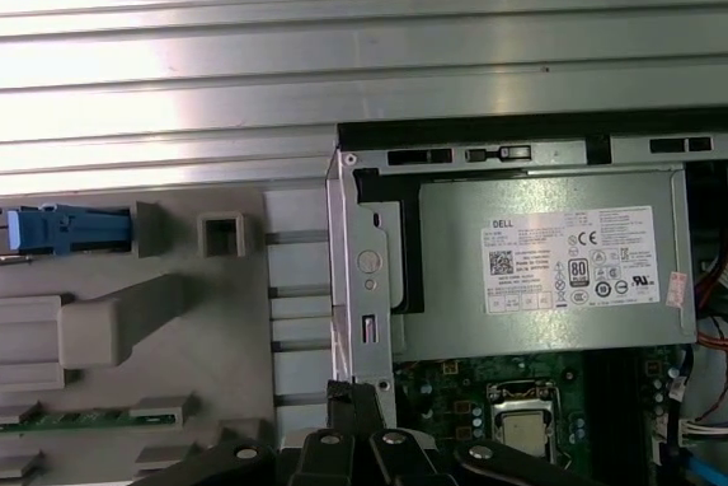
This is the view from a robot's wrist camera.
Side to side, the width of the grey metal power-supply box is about 0.075 m.
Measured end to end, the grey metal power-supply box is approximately 0.118 m.
